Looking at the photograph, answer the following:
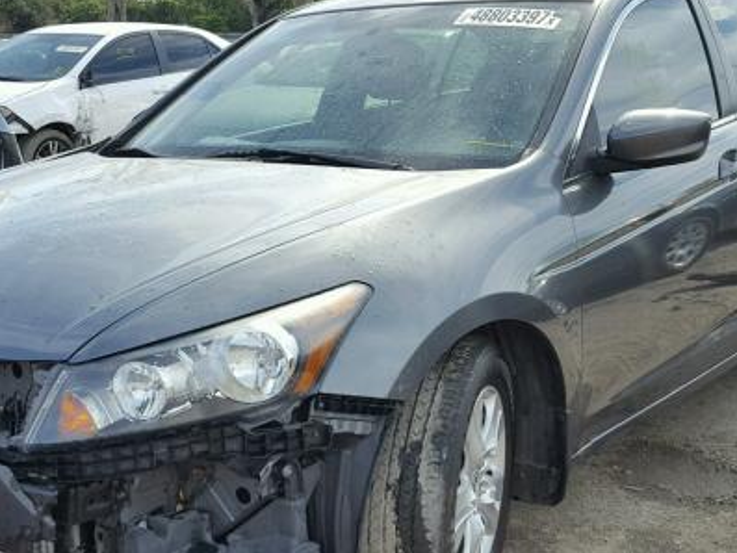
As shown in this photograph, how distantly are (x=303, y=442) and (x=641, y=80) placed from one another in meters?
1.88

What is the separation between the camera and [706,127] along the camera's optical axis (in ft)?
10.4

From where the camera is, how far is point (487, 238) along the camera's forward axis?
2.76m

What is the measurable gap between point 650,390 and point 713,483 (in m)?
0.61

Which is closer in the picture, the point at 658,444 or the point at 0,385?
the point at 0,385

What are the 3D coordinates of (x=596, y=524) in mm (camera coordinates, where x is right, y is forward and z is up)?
(707, 3575, -768)

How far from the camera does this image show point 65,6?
142 ft

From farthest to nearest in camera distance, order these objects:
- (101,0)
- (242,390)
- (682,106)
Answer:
1. (101,0)
2. (682,106)
3. (242,390)

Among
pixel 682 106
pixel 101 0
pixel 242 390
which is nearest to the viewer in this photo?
pixel 242 390

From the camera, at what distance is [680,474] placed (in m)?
3.99

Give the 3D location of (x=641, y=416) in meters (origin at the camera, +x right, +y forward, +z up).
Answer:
(0.83, 3.54, -0.43)

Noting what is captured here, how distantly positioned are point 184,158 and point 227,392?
54.5 inches

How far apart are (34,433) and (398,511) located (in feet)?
2.62

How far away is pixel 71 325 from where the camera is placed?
229 centimetres

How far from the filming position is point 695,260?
11.7 feet

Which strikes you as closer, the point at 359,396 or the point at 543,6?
the point at 359,396

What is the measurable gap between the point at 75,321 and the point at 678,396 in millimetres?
2188

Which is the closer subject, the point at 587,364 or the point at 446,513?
the point at 446,513

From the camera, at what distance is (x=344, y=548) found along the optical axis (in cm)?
240

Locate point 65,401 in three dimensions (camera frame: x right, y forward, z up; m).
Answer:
(-0.59, 2.21, -0.24)

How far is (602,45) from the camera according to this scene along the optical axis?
3.39m

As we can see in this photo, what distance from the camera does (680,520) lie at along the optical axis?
11.8ft

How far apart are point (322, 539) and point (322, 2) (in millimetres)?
2456
